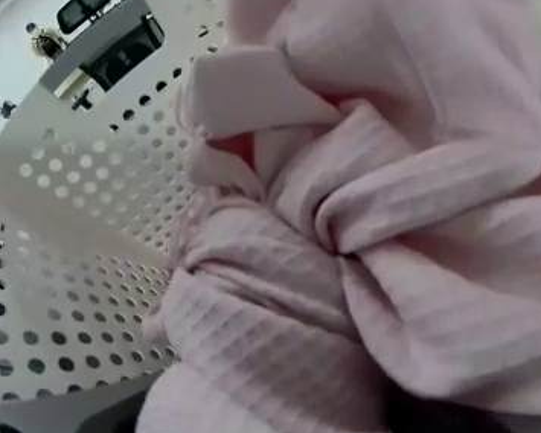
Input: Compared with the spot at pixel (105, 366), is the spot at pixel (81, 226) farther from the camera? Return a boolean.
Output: true
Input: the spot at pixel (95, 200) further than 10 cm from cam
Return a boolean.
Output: true
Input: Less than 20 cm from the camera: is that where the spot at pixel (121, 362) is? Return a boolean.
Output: true
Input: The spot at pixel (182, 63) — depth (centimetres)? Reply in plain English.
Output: Approximately 15.0 cm.
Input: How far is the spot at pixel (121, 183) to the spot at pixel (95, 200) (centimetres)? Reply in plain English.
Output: That's roughly 2.5 cm.
